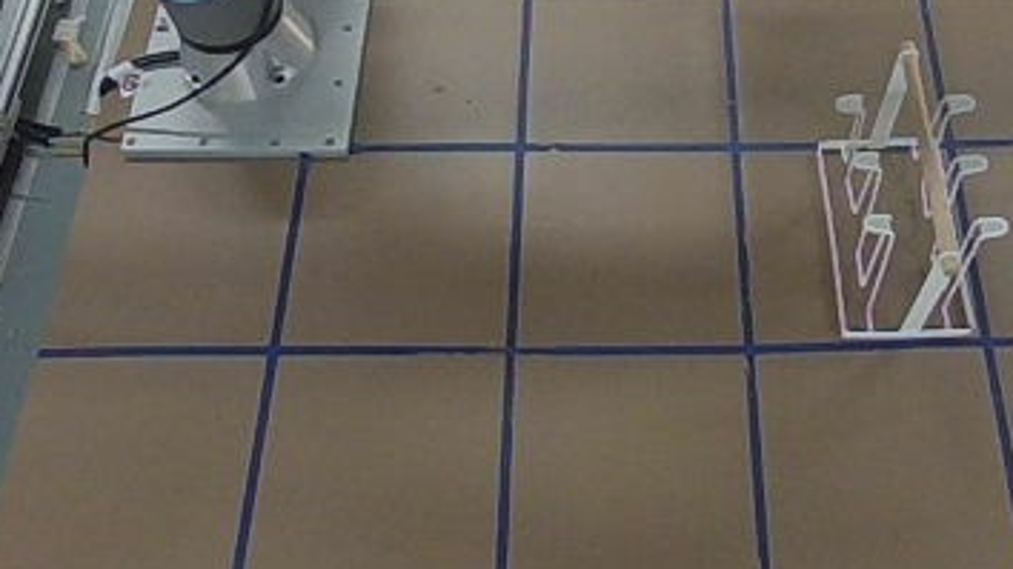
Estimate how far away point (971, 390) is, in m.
1.036
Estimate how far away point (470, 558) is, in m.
0.963
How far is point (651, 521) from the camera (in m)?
0.979
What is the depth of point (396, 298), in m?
1.090
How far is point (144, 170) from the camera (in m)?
1.166
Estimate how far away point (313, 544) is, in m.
0.973
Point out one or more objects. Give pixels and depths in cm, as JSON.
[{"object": "white wire cup rack", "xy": [902, 244], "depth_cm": 110.9}]
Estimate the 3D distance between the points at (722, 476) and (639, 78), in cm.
46.8
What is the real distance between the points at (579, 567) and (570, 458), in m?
0.100
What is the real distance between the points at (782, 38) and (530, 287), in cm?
43.5
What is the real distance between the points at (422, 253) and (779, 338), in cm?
38.6
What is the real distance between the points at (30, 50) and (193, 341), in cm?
136.2
